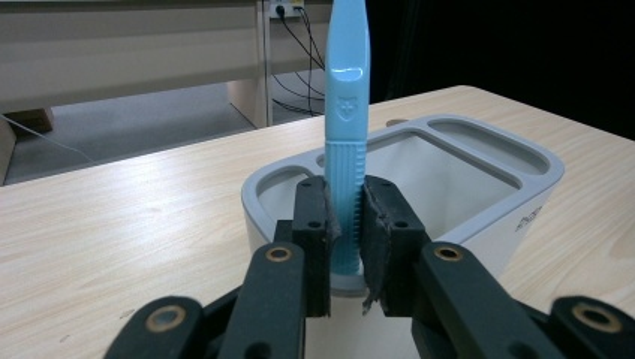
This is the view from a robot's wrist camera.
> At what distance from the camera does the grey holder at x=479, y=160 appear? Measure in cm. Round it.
around 16 cm
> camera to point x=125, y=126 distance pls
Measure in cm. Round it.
around 186 cm
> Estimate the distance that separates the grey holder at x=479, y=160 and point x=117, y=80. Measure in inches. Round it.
around 60 in
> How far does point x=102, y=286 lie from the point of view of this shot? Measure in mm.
around 224 mm
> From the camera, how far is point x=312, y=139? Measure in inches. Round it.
around 17 in
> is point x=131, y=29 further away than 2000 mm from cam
no
